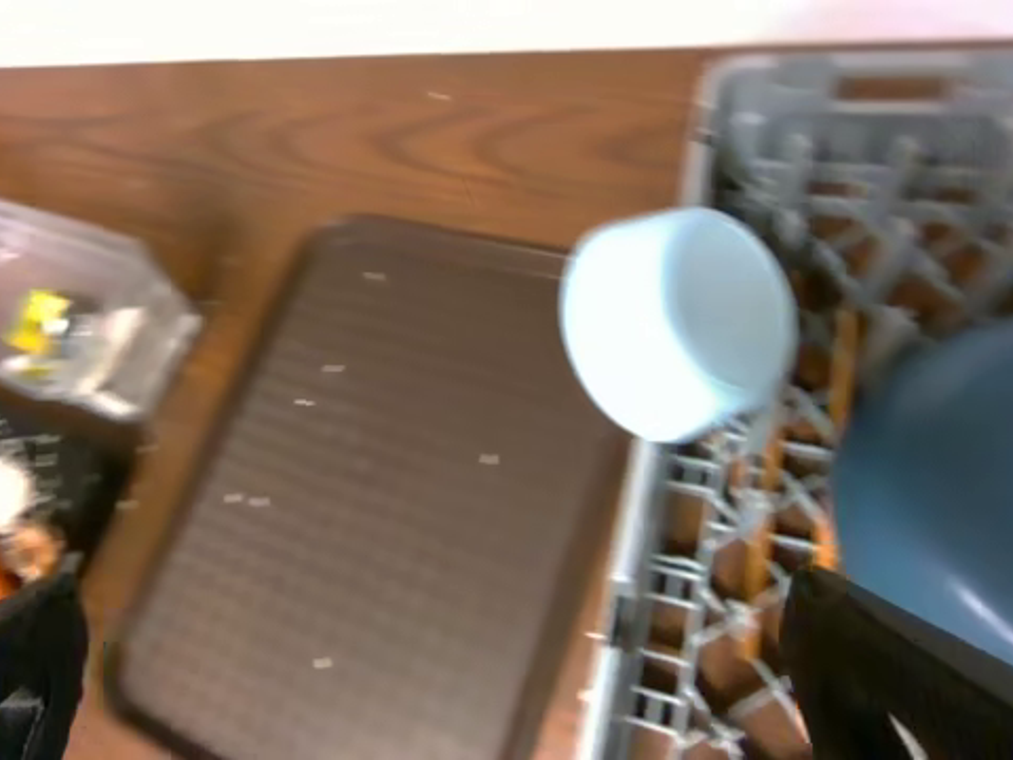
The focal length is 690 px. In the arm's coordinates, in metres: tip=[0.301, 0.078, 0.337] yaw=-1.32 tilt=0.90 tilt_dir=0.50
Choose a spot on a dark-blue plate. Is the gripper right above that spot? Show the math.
Dark-blue plate: at (988, 486)
Going straight down, the gripper lands at: (595, 672)
Offset right in the picture ≈ 0.168 m
Offset up in the picture ≈ 0.070 m
Picture right, in the arm's axes = (cos(yaw), sin(yaw)) = (cos(-1.32), sin(-1.32)) = (0.248, -0.969)
Picture up, in the arm's axes = (-sin(yaw), cos(yaw)) = (0.969, 0.248)
Move = offset right · picture right + offset up · picture up = 0.168 · (0.248, -0.969) + 0.070 · (0.969, 0.248) = (0.109, -0.145) m
New position = tip + move = (0.301, 0.078) + (0.109, -0.145) = (0.410, -0.067) m
Distance to move = √(0.109² + (-0.145)²) = 0.181 m
Lined up (within 0.02 m)? 0.181 ≥ 0.02, so no
